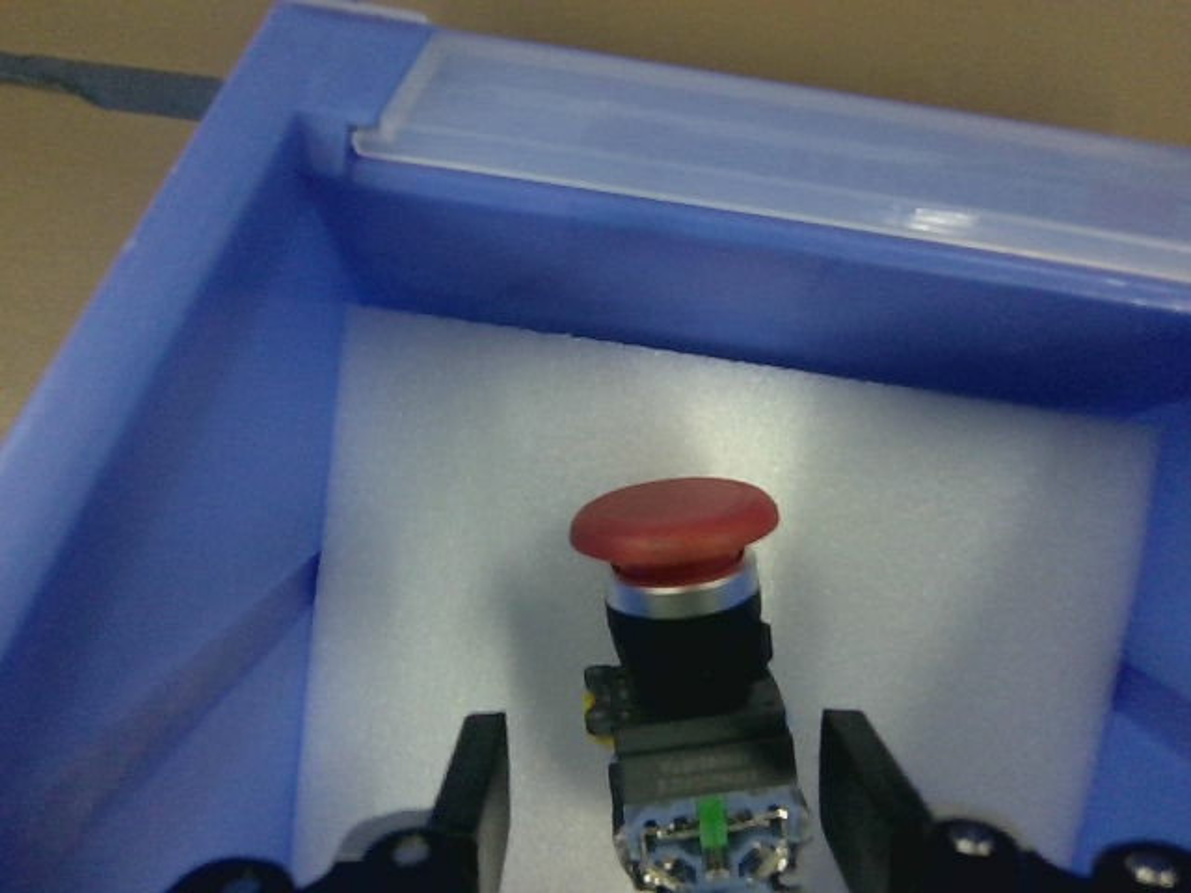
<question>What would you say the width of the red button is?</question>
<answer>3.7 cm.</answer>
